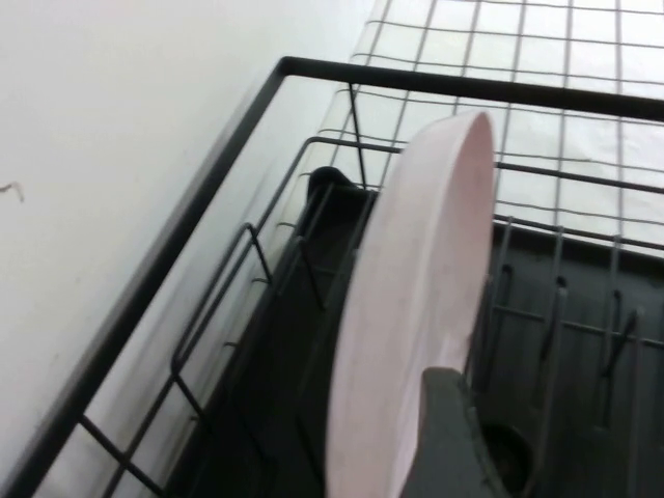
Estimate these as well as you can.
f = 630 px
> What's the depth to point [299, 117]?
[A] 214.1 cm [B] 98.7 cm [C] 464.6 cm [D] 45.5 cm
D
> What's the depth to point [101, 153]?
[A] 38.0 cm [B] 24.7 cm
B
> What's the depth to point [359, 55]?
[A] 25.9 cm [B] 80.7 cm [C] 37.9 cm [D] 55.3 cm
D
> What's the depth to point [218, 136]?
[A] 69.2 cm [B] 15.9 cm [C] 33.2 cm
C
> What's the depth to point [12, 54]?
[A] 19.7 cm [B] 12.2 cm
A
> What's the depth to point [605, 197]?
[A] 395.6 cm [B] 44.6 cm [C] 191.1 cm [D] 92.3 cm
B
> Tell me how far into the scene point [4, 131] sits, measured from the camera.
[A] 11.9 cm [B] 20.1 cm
B
